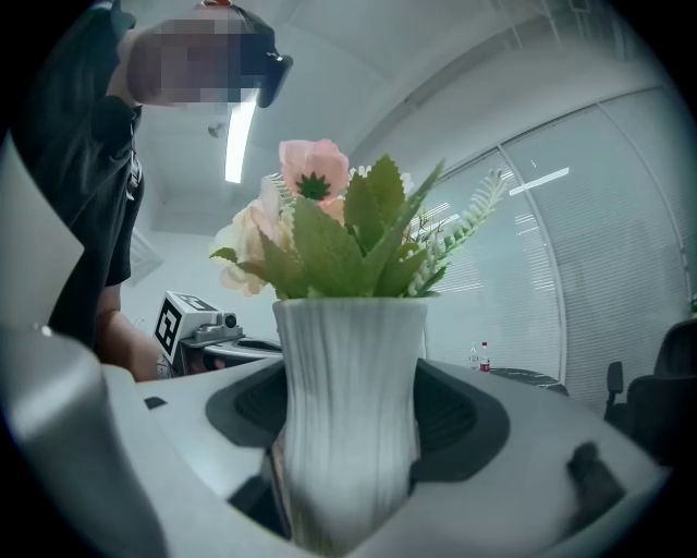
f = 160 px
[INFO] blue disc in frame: Nope
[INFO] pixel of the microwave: Not in view
[INFO] point x=207, y=276 vs point x=478, y=293 nearer: Point x=478, y=293
[INFO] the white ribbed vase observed depth: 5 centimeters
[INFO] depth order point x=265, y=325 vs point x=218, y=156 - farther: Point x=265, y=325
